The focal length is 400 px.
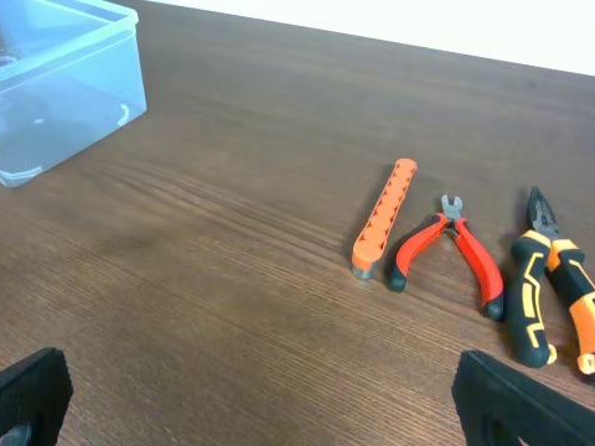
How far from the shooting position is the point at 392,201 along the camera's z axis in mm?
310

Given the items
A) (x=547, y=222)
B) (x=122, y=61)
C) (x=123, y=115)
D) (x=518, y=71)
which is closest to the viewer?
(x=547, y=222)

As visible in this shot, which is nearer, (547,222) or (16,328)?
(16,328)

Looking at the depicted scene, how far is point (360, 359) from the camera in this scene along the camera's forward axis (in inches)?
9.50

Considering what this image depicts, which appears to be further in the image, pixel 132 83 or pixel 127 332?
pixel 132 83

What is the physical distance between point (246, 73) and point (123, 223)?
0.273m

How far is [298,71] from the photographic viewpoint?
1.650 feet

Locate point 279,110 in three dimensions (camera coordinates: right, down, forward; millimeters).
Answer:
(-20, -121, 434)

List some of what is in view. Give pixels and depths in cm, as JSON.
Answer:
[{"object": "bit holder", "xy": [383, 217], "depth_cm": 29.6}]

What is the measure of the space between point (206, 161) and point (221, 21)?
1.188 ft

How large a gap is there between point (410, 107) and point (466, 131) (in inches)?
2.57

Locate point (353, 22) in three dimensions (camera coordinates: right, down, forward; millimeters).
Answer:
(79, -285, 580)

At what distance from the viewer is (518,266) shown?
283mm

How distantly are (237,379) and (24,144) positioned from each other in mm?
263

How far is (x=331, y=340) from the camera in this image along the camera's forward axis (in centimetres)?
24.9

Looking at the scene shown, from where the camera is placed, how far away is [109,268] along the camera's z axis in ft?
0.905

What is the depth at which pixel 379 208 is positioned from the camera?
303 millimetres

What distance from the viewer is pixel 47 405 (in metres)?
0.081
